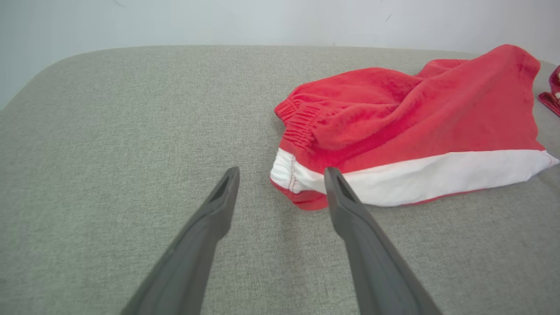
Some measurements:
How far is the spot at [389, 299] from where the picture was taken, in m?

~0.053 m

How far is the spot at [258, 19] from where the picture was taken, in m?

~0.450 m

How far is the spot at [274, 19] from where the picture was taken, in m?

~0.454 m

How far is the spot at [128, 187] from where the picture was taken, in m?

~0.161 m

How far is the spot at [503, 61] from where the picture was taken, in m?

~0.198 m

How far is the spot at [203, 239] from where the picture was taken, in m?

~0.069 m

